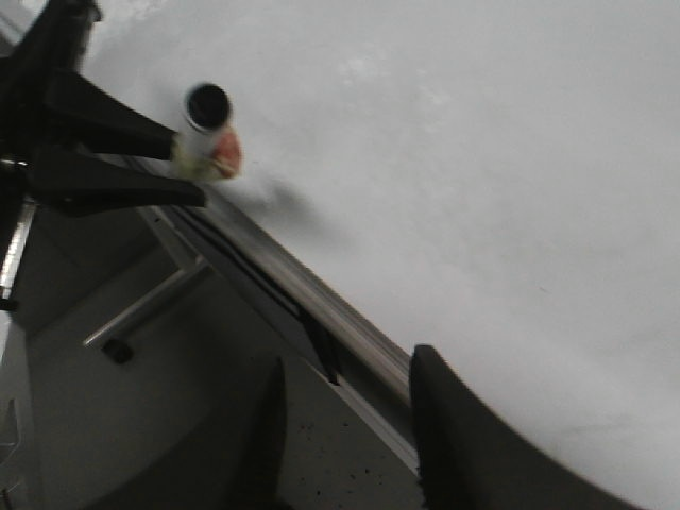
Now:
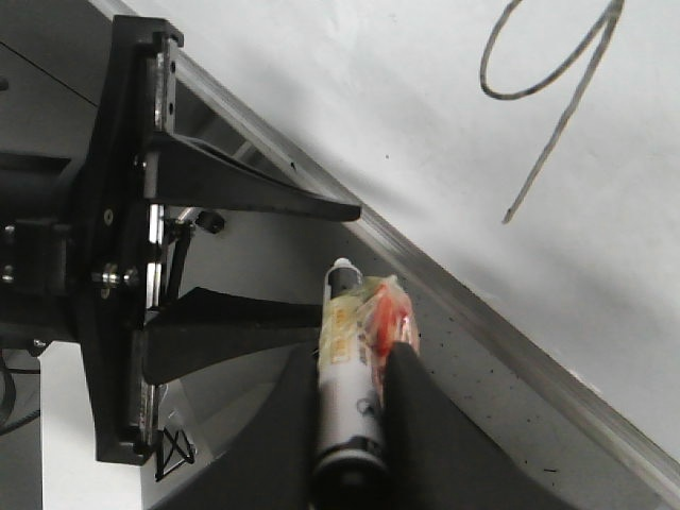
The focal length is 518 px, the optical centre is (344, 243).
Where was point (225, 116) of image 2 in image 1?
hidden
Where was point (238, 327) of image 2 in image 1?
moved
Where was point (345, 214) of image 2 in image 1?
moved
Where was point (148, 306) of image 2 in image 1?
moved
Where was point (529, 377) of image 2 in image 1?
[350, 343]
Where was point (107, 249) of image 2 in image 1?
moved
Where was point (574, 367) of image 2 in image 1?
[383, 325]
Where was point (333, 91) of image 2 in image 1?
hidden
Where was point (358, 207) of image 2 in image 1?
moved
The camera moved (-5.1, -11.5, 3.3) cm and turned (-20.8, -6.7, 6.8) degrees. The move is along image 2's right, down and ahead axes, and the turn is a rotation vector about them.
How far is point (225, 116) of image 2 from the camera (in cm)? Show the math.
In image 1: hidden, so can't triangulate
Depth ≈ 33.0 cm
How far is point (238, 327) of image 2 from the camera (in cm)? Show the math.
In image 1: it moved, so can't triangulate
Depth ≈ 19.0 cm
